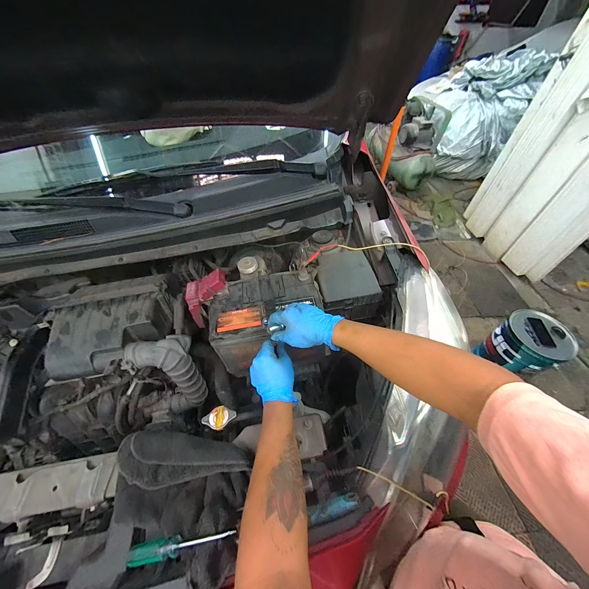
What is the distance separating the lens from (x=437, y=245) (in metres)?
2.278

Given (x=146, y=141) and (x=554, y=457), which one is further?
(x=146, y=141)

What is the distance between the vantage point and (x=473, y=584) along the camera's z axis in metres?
0.271

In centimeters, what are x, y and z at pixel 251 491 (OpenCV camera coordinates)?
(-5.7, 26.5, 33.3)

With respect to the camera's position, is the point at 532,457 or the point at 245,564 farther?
the point at 245,564

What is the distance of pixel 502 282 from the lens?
1.943 metres

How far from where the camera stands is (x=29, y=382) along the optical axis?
1.828 feet

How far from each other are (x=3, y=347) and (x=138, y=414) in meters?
0.482

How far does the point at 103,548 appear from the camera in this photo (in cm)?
39.2

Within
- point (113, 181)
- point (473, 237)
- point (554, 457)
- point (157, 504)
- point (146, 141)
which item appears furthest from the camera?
point (473, 237)

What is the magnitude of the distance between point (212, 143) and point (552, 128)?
2.171m

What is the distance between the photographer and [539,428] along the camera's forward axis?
0.216m

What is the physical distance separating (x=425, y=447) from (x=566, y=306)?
219.8 cm

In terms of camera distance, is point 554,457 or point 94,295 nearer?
point 554,457

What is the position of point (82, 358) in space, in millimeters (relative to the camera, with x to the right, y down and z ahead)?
(-447, 135, 523)

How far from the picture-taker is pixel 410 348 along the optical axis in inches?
13.20

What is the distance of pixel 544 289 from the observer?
6.185ft

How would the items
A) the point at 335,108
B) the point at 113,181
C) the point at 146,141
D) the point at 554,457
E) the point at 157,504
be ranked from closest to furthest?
the point at 554,457
the point at 157,504
the point at 335,108
the point at 113,181
the point at 146,141

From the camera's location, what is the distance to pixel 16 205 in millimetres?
668

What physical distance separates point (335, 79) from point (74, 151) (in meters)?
2.079

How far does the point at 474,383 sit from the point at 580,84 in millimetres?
2254

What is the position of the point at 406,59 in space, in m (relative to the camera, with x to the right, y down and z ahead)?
(0.194, -0.407, 0.430)

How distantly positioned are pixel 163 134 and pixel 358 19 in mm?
653
